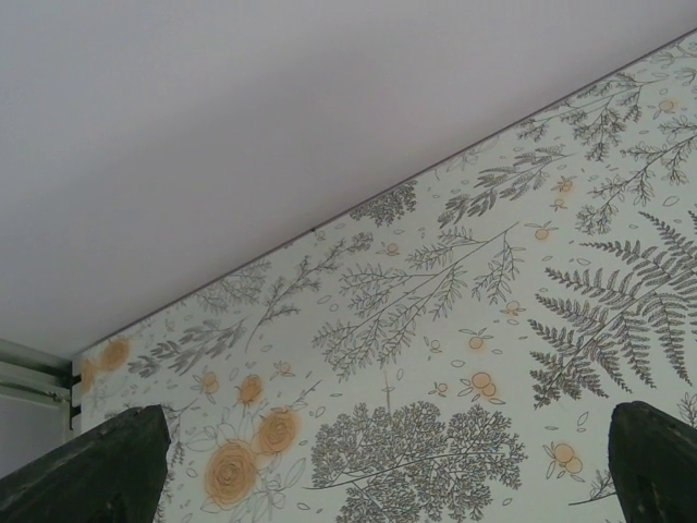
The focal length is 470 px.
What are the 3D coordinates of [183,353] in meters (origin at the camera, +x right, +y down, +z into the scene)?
(-0.130, 0.073, 0.381)

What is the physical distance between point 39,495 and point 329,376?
10.50 inches

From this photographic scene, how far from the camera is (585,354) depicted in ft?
0.886

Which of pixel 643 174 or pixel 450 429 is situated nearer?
pixel 450 429

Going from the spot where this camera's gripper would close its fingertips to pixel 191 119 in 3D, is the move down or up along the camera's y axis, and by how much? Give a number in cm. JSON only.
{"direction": "up", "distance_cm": 12.2}

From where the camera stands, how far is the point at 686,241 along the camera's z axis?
0.907ft

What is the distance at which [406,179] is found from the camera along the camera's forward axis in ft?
1.277

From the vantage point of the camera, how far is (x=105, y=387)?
39.5cm

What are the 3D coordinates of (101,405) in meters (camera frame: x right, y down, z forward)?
(-0.197, 0.115, 0.387)

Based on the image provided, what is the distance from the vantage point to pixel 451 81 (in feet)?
1.074

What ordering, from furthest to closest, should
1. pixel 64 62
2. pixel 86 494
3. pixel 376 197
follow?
pixel 376 197 > pixel 64 62 > pixel 86 494

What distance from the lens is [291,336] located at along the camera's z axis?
0.352 meters

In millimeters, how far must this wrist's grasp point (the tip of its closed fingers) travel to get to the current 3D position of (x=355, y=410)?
222

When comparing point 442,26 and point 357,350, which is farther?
point 357,350

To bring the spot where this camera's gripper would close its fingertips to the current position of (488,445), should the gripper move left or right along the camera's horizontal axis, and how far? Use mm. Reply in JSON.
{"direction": "right", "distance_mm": 74}

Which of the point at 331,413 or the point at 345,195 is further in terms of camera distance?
the point at 345,195

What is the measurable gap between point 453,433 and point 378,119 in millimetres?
217

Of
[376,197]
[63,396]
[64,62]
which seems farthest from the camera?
[63,396]

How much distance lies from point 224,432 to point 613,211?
1.004ft

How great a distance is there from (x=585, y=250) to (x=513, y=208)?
0.058 m

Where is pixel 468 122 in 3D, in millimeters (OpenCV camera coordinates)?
(95, -109, 365)

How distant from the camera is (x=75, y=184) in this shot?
1.016 feet

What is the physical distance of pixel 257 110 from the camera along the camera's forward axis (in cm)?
30.6

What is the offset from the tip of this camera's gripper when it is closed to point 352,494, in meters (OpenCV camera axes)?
(-0.005, 0.106, 0.189)

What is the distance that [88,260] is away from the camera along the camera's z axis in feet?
1.196

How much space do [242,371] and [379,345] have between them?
107mm

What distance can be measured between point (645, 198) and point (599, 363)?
11.7 cm
